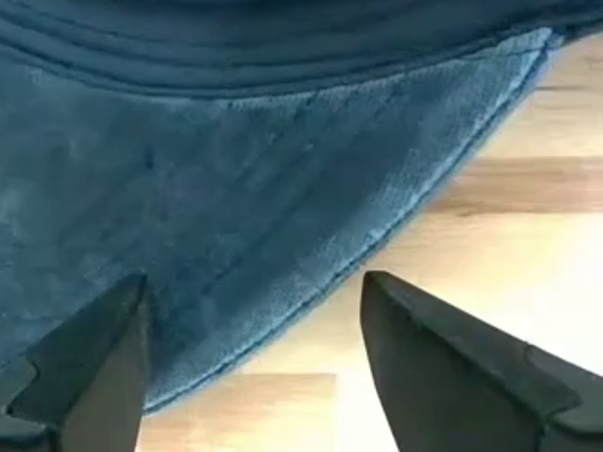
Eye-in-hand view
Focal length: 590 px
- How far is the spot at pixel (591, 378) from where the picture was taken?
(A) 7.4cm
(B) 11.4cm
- (A) 7.4cm
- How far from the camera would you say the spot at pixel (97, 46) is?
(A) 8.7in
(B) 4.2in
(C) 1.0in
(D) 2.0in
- (B) 4.2in
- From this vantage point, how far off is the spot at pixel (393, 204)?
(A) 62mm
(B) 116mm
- (B) 116mm
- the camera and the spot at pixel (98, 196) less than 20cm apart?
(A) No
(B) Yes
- (B) Yes
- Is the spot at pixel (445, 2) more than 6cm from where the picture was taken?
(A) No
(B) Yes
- (B) Yes
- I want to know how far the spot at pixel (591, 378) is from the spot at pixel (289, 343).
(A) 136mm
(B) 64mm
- (B) 64mm
